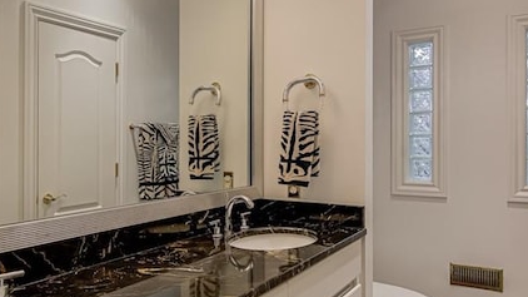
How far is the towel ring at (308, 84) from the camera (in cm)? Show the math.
Edge pixels: (283, 92), (324, 87)
Real span ≈ 20.8 cm
Apparent span = √((324 - 283)² + (92 - 87)²) = 41 px
Focal length ≈ 440 px
Distance = focal length · real span / apparent span = 440 · 20.8 / 41 = 223.2 cm
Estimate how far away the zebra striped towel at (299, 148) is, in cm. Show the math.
Edge pixels: (302, 110), (297, 186)
Real span ≈ 36.3 cm
Apparent span = √((302 - 297)² + (186 - 110)²) = 76 px
Distance = focal length · real span / apparent span = 440 · 36.3 / 76 = 210.2 cm
